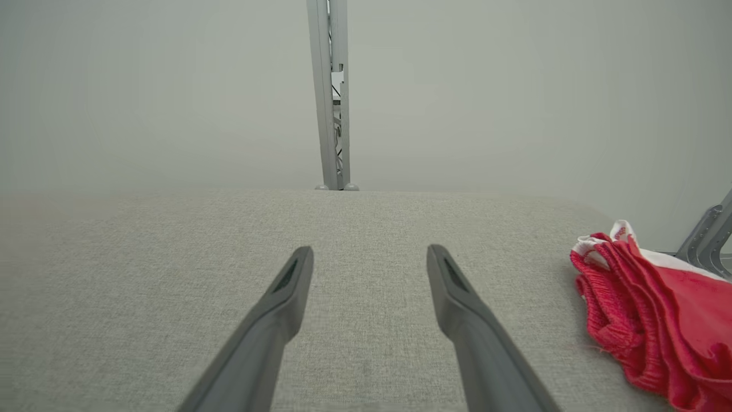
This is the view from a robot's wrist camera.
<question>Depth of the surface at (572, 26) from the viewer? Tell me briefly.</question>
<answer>0.496 meters, roughly.</answer>
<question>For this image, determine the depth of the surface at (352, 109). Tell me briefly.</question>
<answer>0.605 meters, roughly.</answer>
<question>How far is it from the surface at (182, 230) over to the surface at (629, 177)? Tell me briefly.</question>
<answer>They're about 0.891 meters apart.</answer>
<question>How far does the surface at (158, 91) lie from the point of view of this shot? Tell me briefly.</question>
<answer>I'd estimate 0.577 meters.</answer>
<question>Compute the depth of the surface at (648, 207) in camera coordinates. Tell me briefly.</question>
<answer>0.676 meters from the camera.</answer>
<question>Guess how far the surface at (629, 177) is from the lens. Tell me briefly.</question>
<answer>Approximately 0.639 meters.</answer>
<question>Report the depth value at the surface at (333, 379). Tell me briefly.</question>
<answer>Maybe 0.169 meters.</answer>
